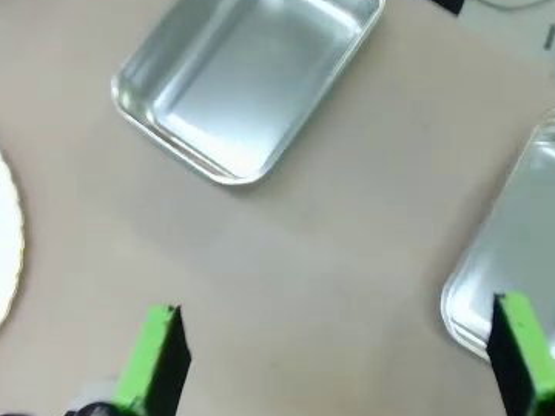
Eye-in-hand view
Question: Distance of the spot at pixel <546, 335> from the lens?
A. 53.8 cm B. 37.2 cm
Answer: B

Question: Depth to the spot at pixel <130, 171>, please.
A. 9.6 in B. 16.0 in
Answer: B

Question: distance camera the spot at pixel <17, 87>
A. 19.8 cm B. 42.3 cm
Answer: B

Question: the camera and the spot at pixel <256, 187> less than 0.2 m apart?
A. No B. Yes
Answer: A

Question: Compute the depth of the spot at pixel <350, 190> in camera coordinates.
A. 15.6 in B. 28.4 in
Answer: A

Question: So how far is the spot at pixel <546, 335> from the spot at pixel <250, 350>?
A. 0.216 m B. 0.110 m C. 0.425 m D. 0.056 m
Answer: A

